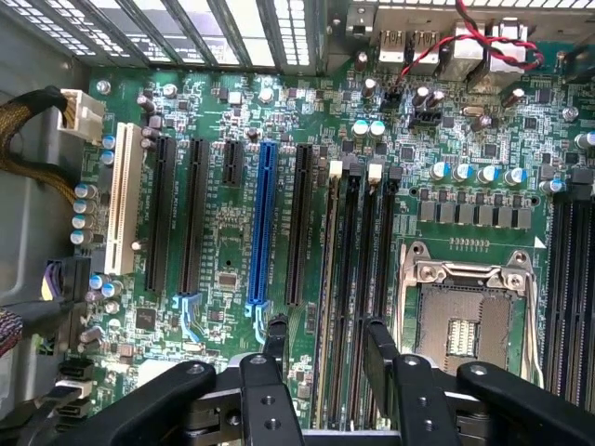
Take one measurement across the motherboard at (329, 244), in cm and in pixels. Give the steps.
Physical size ~ 26.9 cm
Opposite edges: (73, 241), (548, 248)
Size in the image = sqrt((548 - 73)**2 + (248 - 241)**2) = 475 px
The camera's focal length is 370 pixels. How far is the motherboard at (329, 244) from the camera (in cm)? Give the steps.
Depth = focal length * physical size / size in the image = 370 * 26.9 / 475 = 21.0 cm
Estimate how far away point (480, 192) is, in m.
0.203
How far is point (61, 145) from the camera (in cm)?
21.3
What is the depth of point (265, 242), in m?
0.204
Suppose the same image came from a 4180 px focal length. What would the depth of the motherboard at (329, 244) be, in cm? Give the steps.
Depth = focal length * physical size / size in the image = 4180 * 26.9 / 475 = 236.7 cm
